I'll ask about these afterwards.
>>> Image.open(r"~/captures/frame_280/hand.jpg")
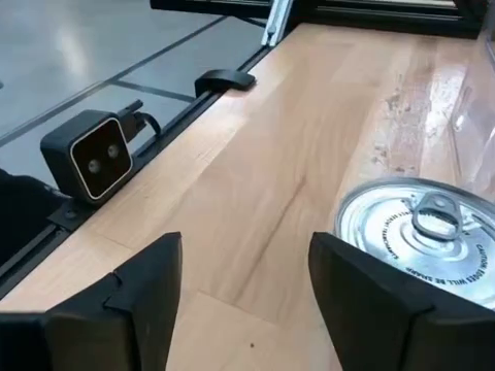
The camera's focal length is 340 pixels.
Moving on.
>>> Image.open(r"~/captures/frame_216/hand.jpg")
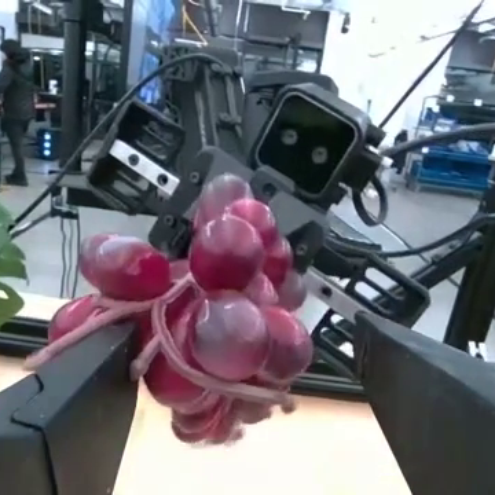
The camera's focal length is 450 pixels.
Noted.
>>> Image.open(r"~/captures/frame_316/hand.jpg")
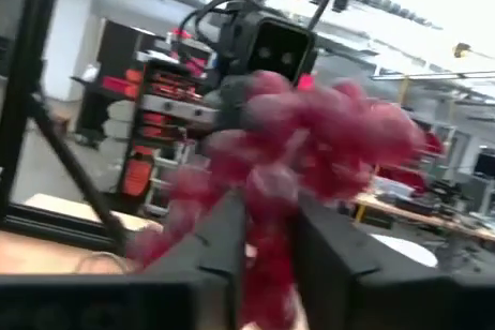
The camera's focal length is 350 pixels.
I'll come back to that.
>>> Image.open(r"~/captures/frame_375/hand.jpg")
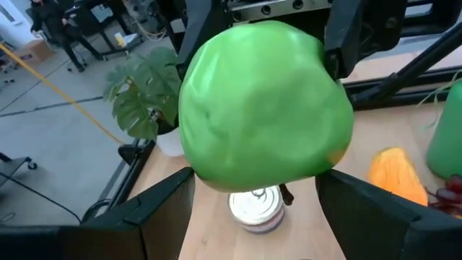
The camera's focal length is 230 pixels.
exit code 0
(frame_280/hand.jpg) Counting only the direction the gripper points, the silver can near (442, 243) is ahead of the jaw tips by 36 millimeters.
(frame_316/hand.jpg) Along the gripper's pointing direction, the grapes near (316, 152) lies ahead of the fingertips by 14 millimeters.
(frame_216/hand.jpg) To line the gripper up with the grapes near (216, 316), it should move 8 millimeters left and 8 millimeters up.
